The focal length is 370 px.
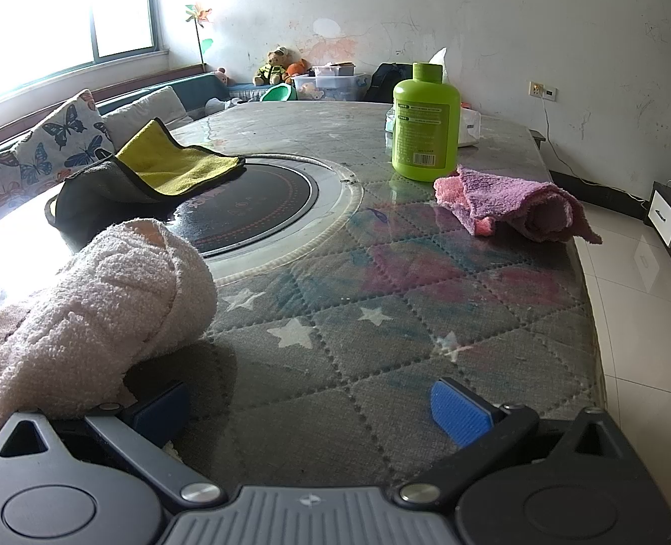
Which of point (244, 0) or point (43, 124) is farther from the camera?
point (244, 0)

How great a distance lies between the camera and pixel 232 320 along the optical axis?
19.8 cm

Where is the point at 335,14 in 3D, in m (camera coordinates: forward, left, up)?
(2.060, -0.036, 1.726)

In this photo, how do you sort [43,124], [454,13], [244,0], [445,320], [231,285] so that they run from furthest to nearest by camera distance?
1. [244,0]
2. [454,13]
3. [43,124]
4. [231,285]
5. [445,320]

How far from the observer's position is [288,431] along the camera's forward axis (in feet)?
0.46

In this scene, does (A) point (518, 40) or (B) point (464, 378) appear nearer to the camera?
(B) point (464, 378)

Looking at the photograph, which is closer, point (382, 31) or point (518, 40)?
point (518, 40)

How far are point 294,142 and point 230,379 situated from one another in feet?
1.37

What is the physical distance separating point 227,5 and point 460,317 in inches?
119.65

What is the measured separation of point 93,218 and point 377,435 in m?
0.34

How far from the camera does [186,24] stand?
2432 millimetres

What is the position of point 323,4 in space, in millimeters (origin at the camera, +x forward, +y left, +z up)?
(2038, 40, 1808)

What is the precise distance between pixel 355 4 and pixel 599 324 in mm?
2255

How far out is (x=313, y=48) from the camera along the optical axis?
7.415 feet

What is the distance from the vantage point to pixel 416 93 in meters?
0.32

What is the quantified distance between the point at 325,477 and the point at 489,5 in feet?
7.99

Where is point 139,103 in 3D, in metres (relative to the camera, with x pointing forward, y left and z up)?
(1.783, 1.106, 1.002)

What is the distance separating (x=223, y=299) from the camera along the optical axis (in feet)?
0.70

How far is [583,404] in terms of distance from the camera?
14.2 cm

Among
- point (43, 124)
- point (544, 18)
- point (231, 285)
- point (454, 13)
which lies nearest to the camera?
point (231, 285)

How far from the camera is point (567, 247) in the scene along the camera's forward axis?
26.1 centimetres

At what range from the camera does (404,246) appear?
25.9 cm

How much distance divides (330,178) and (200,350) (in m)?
0.25
